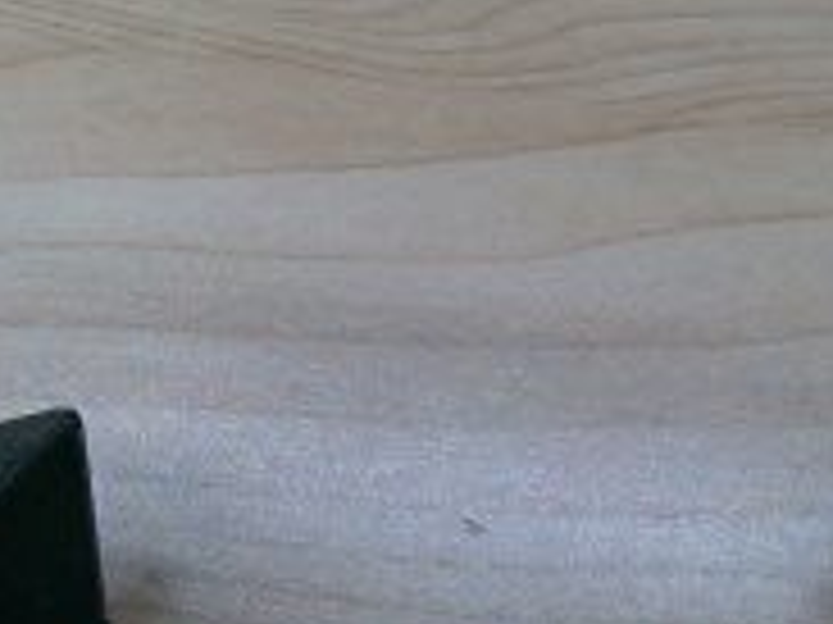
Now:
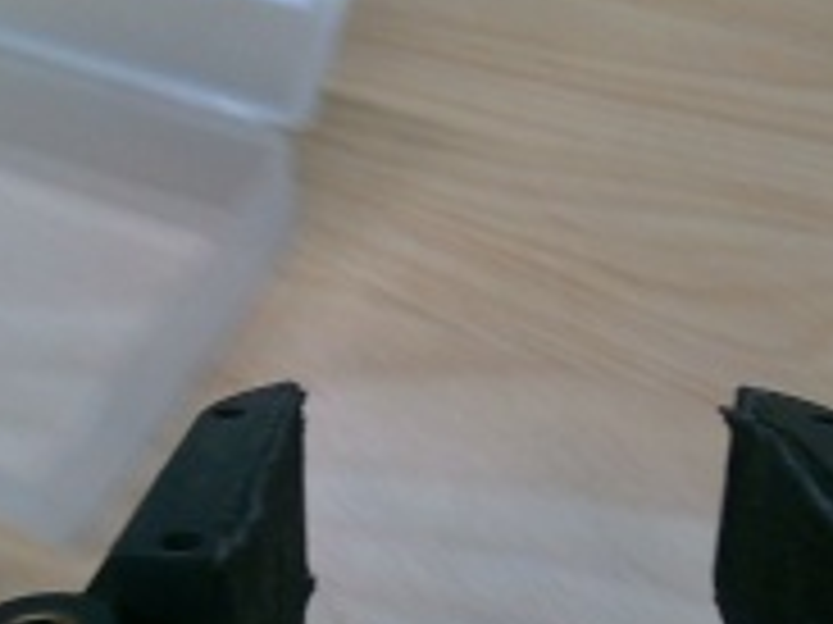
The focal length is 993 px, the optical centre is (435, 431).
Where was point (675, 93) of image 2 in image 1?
out of view
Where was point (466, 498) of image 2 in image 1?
out of view
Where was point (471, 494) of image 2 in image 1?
out of view
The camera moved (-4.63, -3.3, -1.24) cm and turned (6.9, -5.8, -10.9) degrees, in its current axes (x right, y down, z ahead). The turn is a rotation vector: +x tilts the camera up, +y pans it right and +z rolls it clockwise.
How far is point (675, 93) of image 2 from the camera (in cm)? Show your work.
Same point in image 1: out of view, so can't triangulate
Estimated depth ~ 19.5 cm
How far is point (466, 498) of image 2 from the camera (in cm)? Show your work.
Same point in image 1: out of view, so can't triangulate
Estimated depth ~ 14.5 cm
